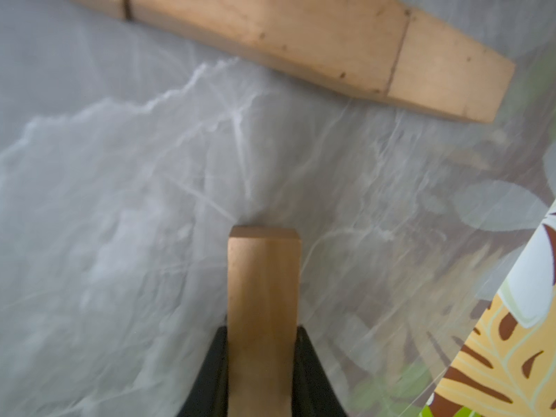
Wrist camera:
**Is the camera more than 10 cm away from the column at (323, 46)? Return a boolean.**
false

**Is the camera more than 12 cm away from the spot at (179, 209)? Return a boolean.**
false

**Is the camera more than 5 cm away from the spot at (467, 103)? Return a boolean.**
true

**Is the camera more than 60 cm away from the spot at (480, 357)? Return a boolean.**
false

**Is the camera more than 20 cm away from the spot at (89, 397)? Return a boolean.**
false

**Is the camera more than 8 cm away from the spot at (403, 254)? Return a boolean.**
true

